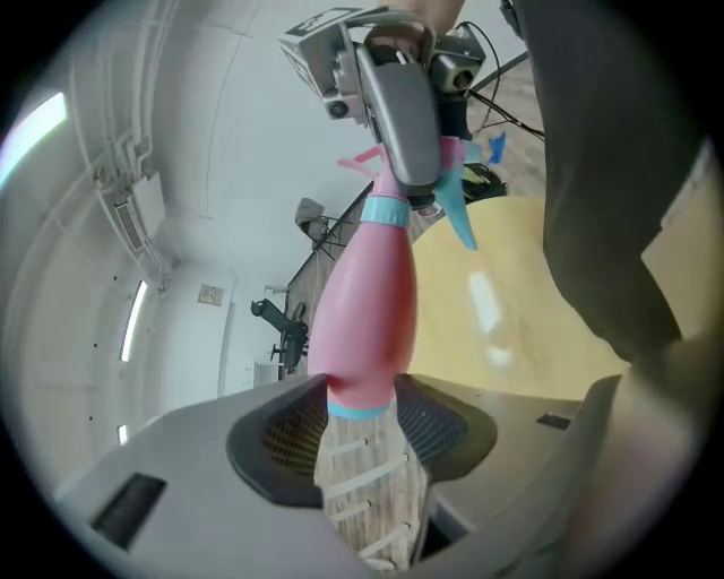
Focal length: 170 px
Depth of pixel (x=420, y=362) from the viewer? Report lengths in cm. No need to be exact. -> 48cm.
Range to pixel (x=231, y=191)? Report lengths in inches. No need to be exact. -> 89in.
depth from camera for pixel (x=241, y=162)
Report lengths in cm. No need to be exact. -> 189cm.
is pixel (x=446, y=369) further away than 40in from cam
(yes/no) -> No.
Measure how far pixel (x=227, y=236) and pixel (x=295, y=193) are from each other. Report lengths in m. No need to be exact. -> 1.96m.
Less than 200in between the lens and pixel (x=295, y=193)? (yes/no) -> Yes.
